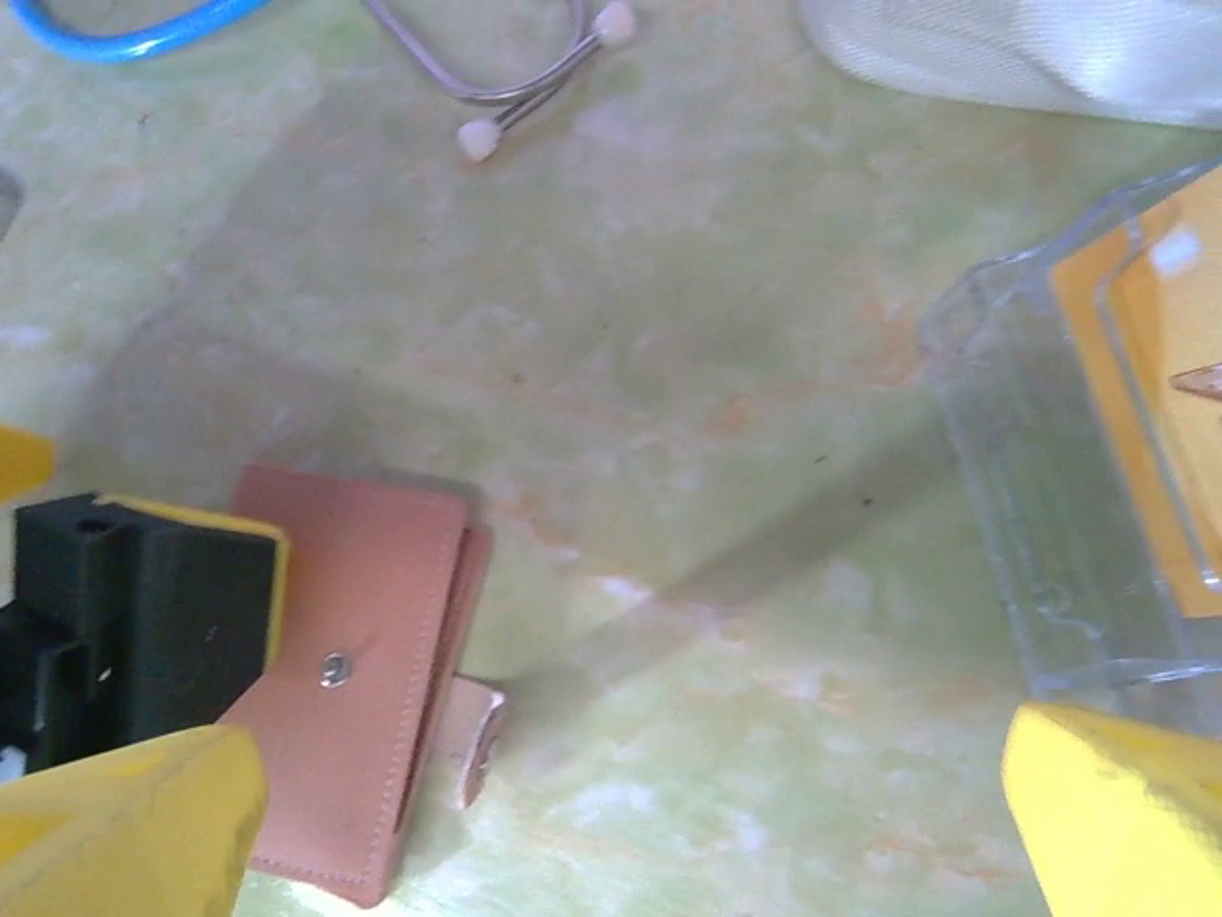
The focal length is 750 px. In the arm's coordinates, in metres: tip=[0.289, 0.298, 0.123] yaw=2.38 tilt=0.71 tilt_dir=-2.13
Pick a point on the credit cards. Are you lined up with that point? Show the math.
Credit cards: at (1146, 365)
Spot straight below the gripper: (701, 698)
Gap right in the image ≈ 0.105 m
Gap up in the image ≈ 0.070 m
Image right, in the arm's axes = (cos(yaw), sin(yaw)) = (cos(2.38), sin(2.38)) = (-0.724, 0.690)
Image up, in the arm's axes = (-sin(yaw), cos(yaw)) = (-0.690, -0.724)
Move = gap right × image right + gap up × image up = 0.105 × (-0.724, 0.690) + 0.070 × (-0.690, -0.724) = (-0.124, 0.022) m
New position = tip + move = (0.289, 0.298) + (-0.124, 0.022) = (0.165, 0.320) m
Length of the move = √((-0.124)² + 0.022²) = 0.126 m
Lined up (within 0.02 m)? 0.126 ≥ 0.02, so no
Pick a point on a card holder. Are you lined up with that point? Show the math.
Card holder: at (363, 707)
Spot straight below the gripper: (701, 698)
Gap right in the image ≈ -0.090 m
Gap up in the image ≈ -0.001 m
Image right, in the arm's axes = (cos(yaw), sin(yaw)) = (cos(2.38), sin(2.38)) = (-0.724, 0.690)
Image up, in the arm's axes = (-sin(yaw), cos(yaw)) = (-0.690, -0.724)
Move = gap right × image right + gap up × image up = -0.090 × (-0.724, 0.690) + (-0.001) × (-0.690, -0.724) = (0.066, -0.061) m
New position = tip + move = (0.289, 0.298) + (0.066, -0.061) = (0.355, 0.237) m
Length of the move = √(0.066² + (-0.061)²) = 0.090 m
Lined up (within 0.02 m)? 0.090 ≥ 0.02, so no
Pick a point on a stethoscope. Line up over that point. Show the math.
Stethoscope: at (480, 140)
Spot straight below the gripper: (701, 698)
Gap right in the image ≈ -0.060 m
Gap up in the image ≈ 0.171 m
Image right, in the arm's axes = (cos(yaw), sin(yaw)) = (cos(2.38), sin(2.38)) = (-0.724, 0.690)
Image up, in the arm's axes = (-sin(yaw), cos(yaw)) = (-0.690, -0.724)
Move = gap right × image right + gap up × image up = -0.060 × (-0.724, 0.690) + 0.171 × (-0.690, -0.724) = (-0.075, -0.165) m
New position = tip + move = (0.289, 0.298) + (-0.075, -0.165) = (0.214, 0.133) m
Length of the move = √((-0.075)² + (-0.165)²) = 0.181 m
Lined up before moving (within 0.02 m)? 0.181 ≥ 0.02, so no
